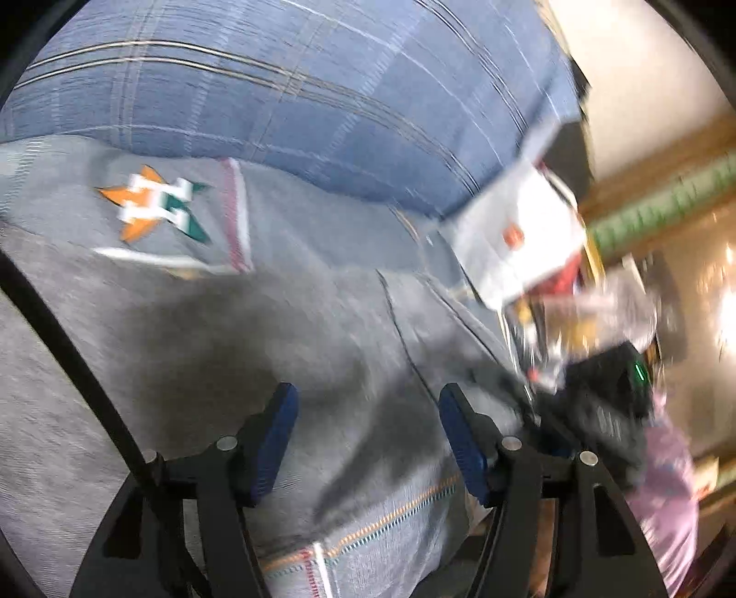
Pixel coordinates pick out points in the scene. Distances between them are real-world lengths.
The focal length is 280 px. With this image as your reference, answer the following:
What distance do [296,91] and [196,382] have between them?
26.3 centimetres

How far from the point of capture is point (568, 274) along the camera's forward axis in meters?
0.509

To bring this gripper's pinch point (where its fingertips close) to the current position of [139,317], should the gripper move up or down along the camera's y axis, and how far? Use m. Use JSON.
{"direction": "up", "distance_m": 0.033}

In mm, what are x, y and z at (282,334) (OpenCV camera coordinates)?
(-57, 13, 182)

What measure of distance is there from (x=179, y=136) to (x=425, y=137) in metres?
0.292

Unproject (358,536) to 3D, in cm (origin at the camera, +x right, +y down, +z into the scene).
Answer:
(-0.7, 17.7, 17.5)

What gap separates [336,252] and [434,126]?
0.708 feet

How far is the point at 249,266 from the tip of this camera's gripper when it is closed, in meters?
0.137

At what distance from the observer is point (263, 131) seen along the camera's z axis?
229mm

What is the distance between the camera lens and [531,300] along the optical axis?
1.730 feet

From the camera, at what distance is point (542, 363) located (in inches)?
18.29

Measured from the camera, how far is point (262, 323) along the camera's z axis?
17.7 cm

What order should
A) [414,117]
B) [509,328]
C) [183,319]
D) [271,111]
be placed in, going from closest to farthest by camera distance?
[183,319], [271,111], [414,117], [509,328]

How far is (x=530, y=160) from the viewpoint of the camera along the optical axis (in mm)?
412

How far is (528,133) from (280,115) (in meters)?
0.424

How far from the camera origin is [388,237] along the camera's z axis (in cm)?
35.3

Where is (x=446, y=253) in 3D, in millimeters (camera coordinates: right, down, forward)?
(128, -99, 436)

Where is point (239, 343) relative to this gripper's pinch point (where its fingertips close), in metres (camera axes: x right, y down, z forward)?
(-0.079, -0.017, 0.031)

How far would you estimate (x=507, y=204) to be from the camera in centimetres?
39.1

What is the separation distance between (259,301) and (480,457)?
0.162 meters

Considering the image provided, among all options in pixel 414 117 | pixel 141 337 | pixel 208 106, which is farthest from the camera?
pixel 414 117

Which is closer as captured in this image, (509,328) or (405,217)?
(405,217)

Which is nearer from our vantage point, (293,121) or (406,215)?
(293,121)

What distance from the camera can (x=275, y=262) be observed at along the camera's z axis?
225mm

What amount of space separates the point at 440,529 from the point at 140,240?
1.228ft

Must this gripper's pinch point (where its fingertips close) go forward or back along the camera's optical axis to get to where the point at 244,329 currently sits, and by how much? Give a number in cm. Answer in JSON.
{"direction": "forward", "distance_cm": 3.8}
